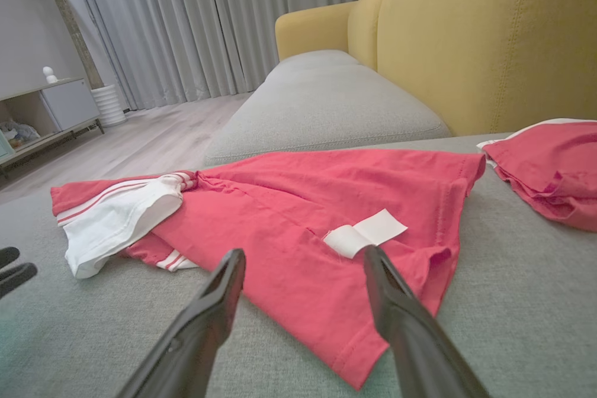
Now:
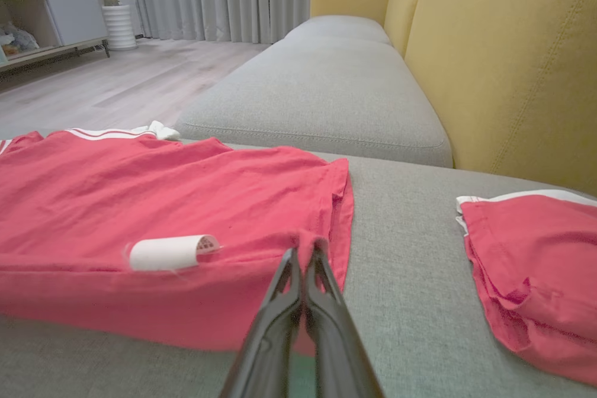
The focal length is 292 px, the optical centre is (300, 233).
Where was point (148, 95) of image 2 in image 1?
[150, 157]
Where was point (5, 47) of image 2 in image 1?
[10, 141]
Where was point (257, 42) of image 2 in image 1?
[235, 93]
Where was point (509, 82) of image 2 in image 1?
[485, 59]
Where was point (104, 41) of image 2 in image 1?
[96, 120]
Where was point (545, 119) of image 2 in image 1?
[524, 81]
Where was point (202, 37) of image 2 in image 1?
[184, 99]
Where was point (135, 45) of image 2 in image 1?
[125, 118]
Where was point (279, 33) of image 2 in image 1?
[253, 81]
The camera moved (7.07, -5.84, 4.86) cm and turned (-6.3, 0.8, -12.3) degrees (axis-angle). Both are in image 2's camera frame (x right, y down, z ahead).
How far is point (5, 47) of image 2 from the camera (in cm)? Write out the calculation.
In image 1: (10, 141)
Lens distortion: too large to triangulate
Depth ≈ 177.4 cm
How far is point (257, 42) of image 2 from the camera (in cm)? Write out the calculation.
In image 1: (235, 93)
Lens distortion: small
Corrected for the turn = (235, 93) rotated by (6.3, -0.8, 12.3) degrees = (263, 39)
Shift in x = 263 − 257 = 6 px, too small to triangulate
Depth ≈ 321.0 cm
